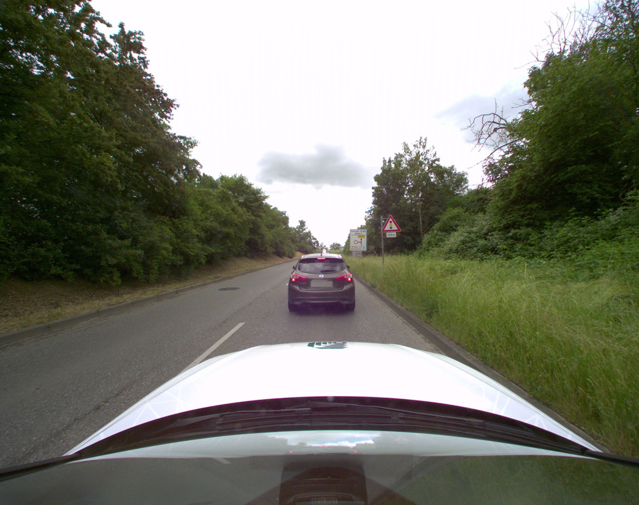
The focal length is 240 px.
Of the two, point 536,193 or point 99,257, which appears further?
point 536,193

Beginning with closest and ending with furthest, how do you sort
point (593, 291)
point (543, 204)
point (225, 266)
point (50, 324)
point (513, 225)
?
point (593, 291) → point (50, 324) → point (513, 225) → point (543, 204) → point (225, 266)

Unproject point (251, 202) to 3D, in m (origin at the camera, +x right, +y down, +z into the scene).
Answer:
(-7.94, -5.27, 26.04)

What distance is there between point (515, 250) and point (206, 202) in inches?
700

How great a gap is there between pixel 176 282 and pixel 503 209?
678 inches

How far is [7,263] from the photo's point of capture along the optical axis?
6422 millimetres

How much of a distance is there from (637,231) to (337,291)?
876 centimetres

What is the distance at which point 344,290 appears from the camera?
19.2 ft

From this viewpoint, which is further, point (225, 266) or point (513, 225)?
point (225, 266)

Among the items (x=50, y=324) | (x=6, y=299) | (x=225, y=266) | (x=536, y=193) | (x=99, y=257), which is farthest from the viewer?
(x=225, y=266)

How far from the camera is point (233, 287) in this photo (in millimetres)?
10472

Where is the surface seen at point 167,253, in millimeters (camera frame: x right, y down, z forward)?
(-6805, 96, 10377)

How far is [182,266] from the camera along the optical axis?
11.9 meters

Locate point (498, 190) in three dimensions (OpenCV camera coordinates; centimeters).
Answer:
(1067, -363, 1459)

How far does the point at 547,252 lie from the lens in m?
10.1

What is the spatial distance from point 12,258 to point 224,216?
361 inches

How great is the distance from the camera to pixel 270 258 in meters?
31.0

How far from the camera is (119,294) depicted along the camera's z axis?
804 cm

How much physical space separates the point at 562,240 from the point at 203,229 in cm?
1689

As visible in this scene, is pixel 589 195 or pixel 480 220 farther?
pixel 480 220

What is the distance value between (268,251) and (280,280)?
18248 millimetres

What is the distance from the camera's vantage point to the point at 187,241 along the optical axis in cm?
1163

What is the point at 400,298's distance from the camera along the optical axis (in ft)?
21.6
